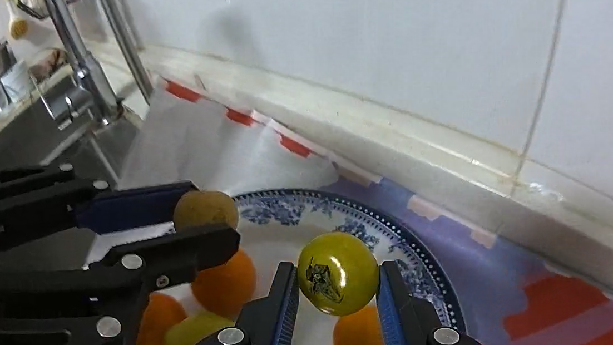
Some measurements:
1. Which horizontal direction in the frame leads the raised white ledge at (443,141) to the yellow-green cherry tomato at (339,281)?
left
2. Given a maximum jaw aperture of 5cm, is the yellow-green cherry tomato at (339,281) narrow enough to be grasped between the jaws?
Yes.
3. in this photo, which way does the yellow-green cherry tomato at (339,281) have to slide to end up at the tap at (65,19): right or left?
left
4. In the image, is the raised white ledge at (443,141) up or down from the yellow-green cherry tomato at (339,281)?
up
